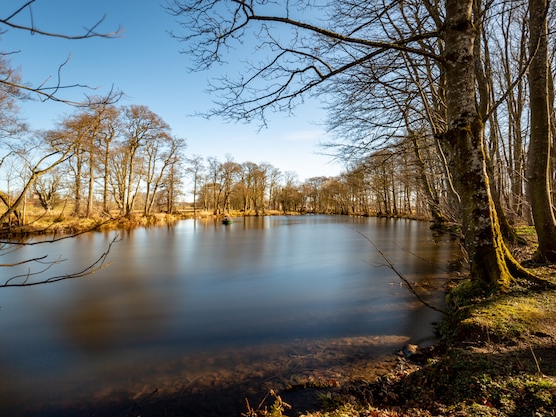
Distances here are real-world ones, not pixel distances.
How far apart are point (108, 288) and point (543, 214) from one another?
9.92 m

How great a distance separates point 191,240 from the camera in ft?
56.3

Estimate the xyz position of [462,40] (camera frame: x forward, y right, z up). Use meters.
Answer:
(4.21, 2.56, 2.33)

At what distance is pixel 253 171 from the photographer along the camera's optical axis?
4936 cm

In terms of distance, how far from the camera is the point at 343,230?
23992 mm

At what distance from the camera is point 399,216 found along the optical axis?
3803cm

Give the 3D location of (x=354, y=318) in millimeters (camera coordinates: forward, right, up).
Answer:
(5425, 1373, -1988)

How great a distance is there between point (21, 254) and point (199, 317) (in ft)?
38.5

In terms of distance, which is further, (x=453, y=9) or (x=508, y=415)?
(x=453, y=9)

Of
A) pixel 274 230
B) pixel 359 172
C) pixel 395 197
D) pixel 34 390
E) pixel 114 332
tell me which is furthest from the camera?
pixel 395 197

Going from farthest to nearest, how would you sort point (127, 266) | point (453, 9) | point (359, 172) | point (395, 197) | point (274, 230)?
1. point (395, 197)
2. point (274, 230)
3. point (127, 266)
4. point (359, 172)
5. point (453, 9)

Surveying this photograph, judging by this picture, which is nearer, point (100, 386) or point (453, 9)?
point (100, 386)

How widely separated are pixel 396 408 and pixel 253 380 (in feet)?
5.51

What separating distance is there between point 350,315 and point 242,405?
2993mm

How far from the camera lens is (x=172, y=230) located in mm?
22472

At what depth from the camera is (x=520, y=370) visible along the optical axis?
8.80ft

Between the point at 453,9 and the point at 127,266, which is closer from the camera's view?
the point at 453,9

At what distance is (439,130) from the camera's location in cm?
620

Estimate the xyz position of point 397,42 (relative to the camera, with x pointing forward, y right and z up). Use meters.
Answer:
(4.34, 1.71, 2.39)

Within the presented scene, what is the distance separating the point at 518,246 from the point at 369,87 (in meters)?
6.65

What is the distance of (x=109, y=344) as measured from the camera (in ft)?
15.0

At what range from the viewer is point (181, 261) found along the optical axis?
11.3 metres

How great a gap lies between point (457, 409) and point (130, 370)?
12.1ft
